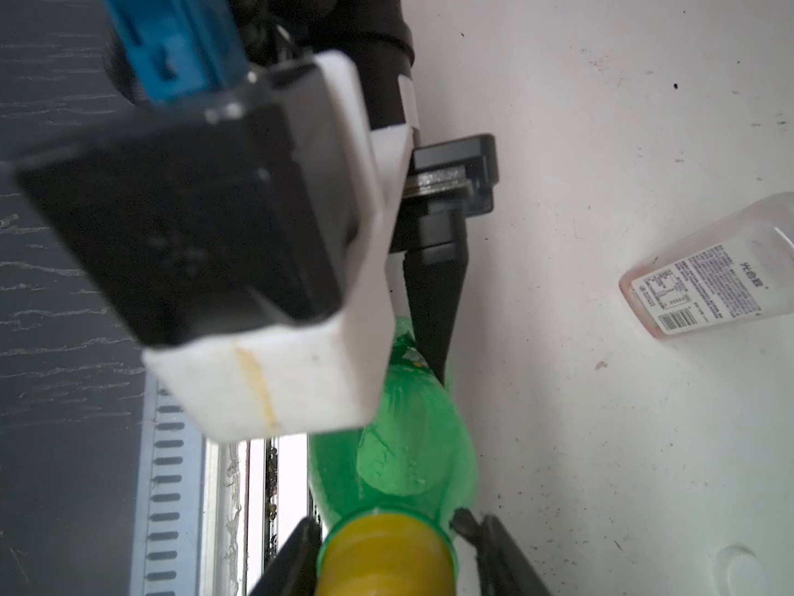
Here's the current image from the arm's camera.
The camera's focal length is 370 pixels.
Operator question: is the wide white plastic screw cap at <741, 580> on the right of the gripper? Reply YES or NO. YES
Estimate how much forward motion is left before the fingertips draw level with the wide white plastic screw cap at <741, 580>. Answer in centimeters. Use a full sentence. The forward distance from the fingertips along the gripper's pointing direction to the wide white plastic screw cap at <741, 580> is 12.0 cm.
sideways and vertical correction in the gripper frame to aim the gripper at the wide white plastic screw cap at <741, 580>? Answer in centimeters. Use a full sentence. The alignment correction needed for the wide white plastic screw cap at <741, 580> in the end effector's frame is 27.3 cm right and 21.6 cm down.
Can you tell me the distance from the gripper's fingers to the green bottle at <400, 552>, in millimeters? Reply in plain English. Straight-line range from the fingertips to the green bottle at <400, 552>: 25 mm.
